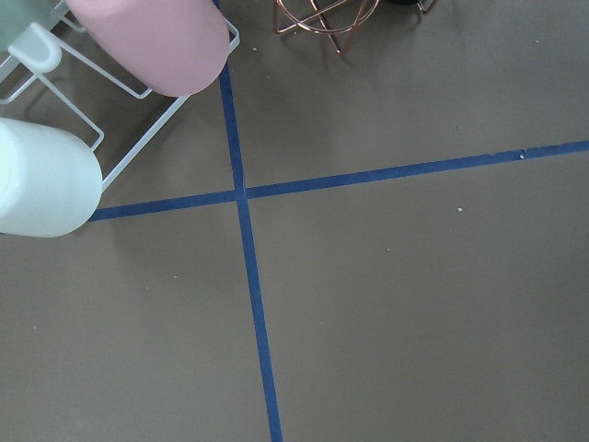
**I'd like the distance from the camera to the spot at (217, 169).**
About 375 mm.

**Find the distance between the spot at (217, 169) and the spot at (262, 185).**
About 42 mm.

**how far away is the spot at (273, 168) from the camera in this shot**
About 377 mm.

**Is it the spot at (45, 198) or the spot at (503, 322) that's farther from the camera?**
The spot at (503, 322).

